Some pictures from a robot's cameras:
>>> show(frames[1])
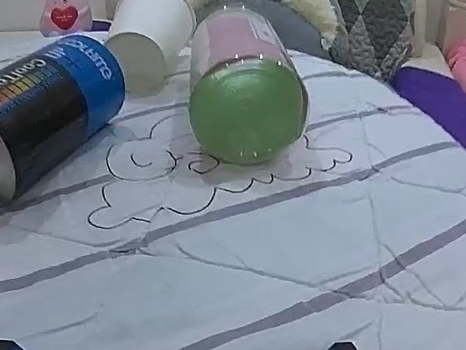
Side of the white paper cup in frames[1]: left.
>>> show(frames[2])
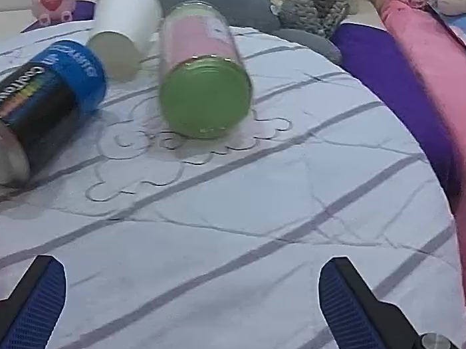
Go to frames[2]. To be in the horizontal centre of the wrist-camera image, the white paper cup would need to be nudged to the right.
